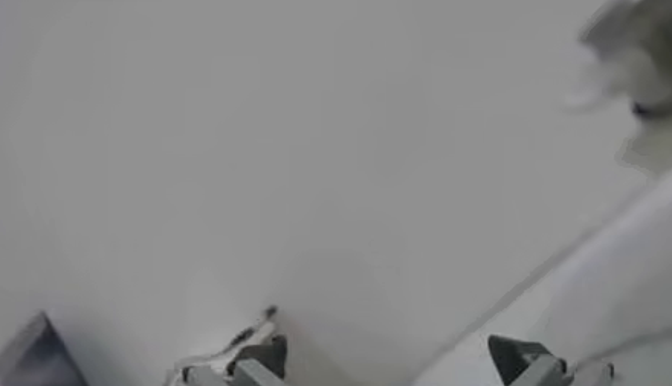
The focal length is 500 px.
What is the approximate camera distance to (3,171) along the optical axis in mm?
826

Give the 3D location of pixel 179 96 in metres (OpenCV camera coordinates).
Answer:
(-0.226, -0.138, 0.752)

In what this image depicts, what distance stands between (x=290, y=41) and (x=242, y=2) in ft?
0.291

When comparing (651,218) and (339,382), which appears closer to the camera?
(651,218)

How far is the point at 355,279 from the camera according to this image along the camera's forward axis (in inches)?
28.40

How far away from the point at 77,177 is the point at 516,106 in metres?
0.661

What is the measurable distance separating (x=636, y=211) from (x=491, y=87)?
0.242 meters

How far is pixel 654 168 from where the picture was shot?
33.3cm

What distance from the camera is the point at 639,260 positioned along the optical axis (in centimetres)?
50.7

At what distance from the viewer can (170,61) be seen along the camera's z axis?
2.461ft

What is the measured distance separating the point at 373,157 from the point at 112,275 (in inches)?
17.90

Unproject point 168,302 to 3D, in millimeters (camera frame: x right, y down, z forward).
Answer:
(-260, 172, 785)

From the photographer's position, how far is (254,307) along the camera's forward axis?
0.756 meters

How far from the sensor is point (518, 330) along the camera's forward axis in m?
0.583

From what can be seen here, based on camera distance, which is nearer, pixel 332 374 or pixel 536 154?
pixel 536 154

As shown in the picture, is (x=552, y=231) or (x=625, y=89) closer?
(x=625, y=89)

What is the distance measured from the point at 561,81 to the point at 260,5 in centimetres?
41.7

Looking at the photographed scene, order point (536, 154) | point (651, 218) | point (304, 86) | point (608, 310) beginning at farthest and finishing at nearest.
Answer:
point (304, 86)
point (536, 154)
point (651, 218)
point (608, 310)

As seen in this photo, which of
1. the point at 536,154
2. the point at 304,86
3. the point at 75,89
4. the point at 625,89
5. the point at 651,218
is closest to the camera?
the point at 625,89

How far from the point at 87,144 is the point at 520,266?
66.6 cm

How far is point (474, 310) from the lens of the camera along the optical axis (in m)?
0.691

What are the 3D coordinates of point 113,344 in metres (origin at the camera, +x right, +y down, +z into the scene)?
(-0.359, 0.245, 0.812)

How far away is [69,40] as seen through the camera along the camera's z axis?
780 mm
